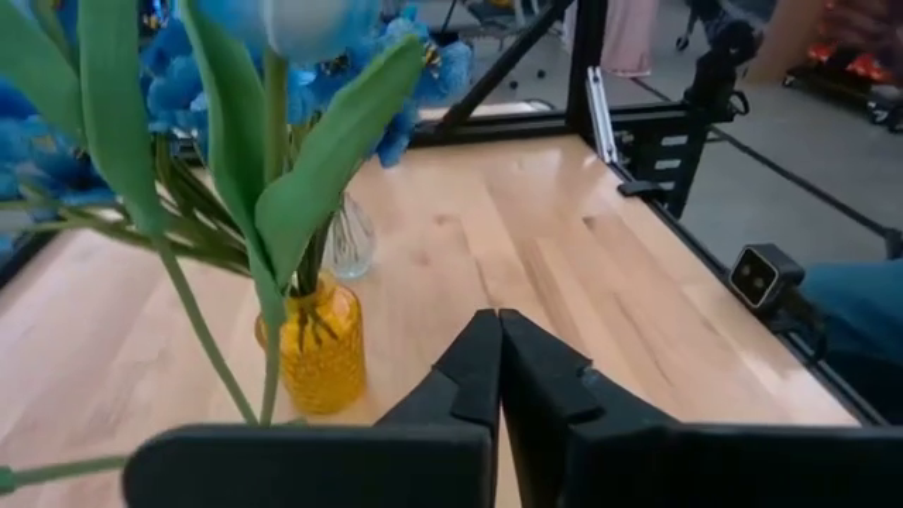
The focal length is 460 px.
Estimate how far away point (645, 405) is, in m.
0.063
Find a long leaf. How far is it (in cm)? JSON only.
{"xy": [117, 133], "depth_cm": 13.7}
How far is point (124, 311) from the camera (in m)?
0.441
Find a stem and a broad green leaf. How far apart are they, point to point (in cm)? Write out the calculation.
Stem: at (161, 242), depth ~ 16.1 cm
Broad green leaf: at (299, 199), depth ~ 10.3 cm
Offset across the image ~ 7.0 cm
Depth offset = 16.1 - 10.3 = 5.8 cm
Straight-line distance = sqrt(offset across the image**2 + depth offset**2) = sqrt(7.0**2 + 5.8**2) = 9.1 cm
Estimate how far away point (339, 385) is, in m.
0.330
